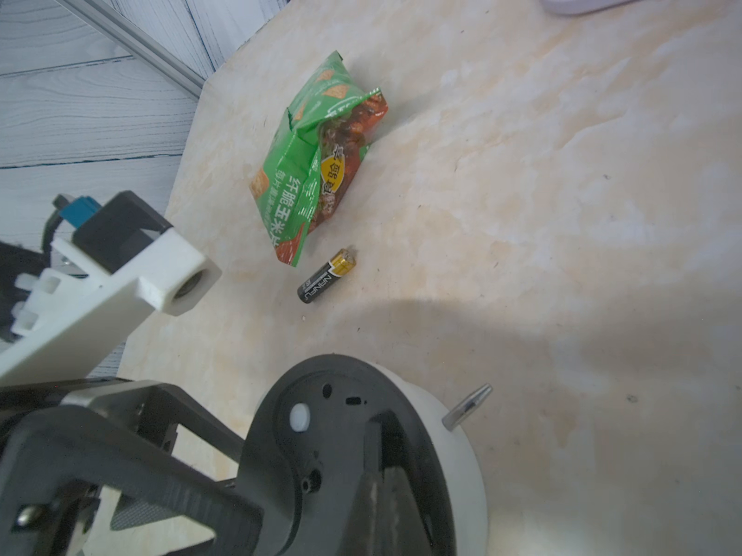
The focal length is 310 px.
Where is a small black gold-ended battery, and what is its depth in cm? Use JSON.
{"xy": [342, 263], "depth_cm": 20.9}
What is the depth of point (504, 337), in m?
0.144
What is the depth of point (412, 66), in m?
0.228
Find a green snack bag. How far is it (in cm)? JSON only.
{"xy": [332, 116], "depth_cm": 18.0}
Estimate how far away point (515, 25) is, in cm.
18.2
